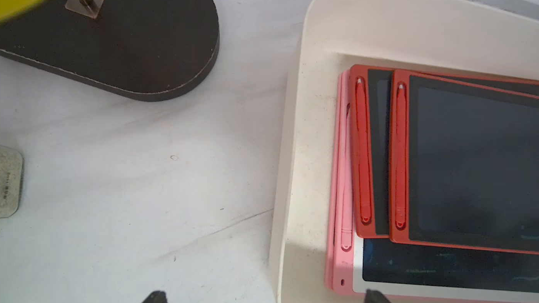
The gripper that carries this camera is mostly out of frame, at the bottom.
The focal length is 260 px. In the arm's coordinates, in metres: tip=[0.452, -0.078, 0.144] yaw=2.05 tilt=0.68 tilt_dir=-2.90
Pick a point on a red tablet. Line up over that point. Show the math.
Red tablet: pixel (491, 184)
Going straight down, the gripper lands at: (230, 248)
Gap right in the image ≈ 0.236 m
Gap up in the image ≈ 0.050 m
Image right, in the arm's axes = (cos(yaw), sin(yaw)) = (cos(2.05), sin(2.05)) = (-0.461, 0.887)
Image up, in the arm's axes = (-sin(yaw), cos(yaw)) = (-0.887, -0.461)
Move = gap right · image right + gap up · image up = 0.236 · (-0.461, 0.887) + 0.050 · (-0.887, -0.461) = (-0.153, 0.186) m
Goal = tip + move = (0.452, -0.078) + (-0.153, 0.186) = (0.299, 0.108) m
Length of the move = √((-0.153)² + 0.186²) = 0.241 m
Already lined up (within 0.02 m)? 0.241 ≥ 0.02, so no
